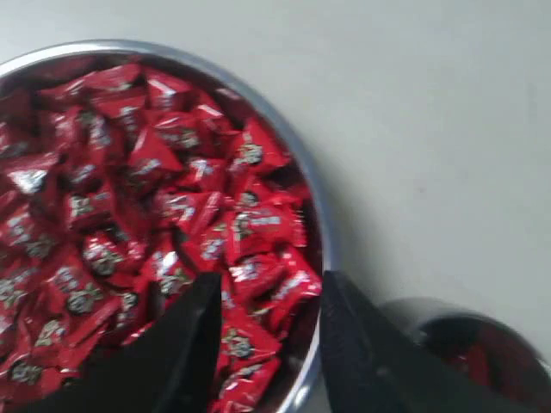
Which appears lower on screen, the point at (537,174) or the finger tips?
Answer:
The finger tips are lower in the photo.
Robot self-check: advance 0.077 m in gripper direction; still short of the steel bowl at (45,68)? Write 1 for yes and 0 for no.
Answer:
1
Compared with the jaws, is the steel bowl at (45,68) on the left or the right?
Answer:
I'm going with left.
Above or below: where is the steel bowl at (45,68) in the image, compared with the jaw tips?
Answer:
The steel bowl at (45,68) appears above the jaw tips in the image.
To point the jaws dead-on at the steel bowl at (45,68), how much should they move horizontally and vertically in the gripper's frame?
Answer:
Shift 0.123 m to the left and 0.052 m up.
